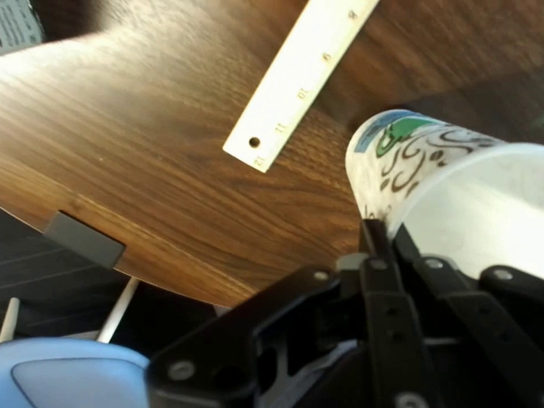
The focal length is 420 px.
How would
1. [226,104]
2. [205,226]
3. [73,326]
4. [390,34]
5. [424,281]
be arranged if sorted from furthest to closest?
1. [73,326]
2. [205,226]
3. [226,104]
4. [390,34]
5. [424,281]

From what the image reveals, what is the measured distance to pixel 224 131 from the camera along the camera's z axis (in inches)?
10.48

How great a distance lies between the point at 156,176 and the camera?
283 mm

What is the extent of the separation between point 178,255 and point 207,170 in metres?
0.074

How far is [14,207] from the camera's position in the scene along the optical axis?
11.77 inches

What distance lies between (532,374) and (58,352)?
140.9 centimetres

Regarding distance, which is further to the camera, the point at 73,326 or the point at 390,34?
the point at 73,326

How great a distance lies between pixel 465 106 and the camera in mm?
252

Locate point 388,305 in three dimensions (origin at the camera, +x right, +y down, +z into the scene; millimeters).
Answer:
(28, 24, 98)

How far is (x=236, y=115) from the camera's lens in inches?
10.27

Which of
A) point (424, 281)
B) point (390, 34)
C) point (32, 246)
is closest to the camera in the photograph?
point (424, 281)

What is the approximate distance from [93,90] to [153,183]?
0.067m

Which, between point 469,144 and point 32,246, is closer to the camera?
point 469,144

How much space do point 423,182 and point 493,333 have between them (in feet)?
0.228

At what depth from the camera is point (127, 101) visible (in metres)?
0.259

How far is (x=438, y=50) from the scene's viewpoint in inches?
9.34

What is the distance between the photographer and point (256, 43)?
0.240 metres

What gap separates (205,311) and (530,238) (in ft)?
5.477

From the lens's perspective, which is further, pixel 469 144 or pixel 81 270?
pixel 81 270

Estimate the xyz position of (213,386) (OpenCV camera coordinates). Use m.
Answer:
(-0.012, 0.037, 0.086)

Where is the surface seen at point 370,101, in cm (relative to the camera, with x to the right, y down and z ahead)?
(6.1, -6.4, 25.3)

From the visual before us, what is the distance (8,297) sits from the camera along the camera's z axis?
66.05 inches

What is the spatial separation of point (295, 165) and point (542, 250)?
151 millimetres
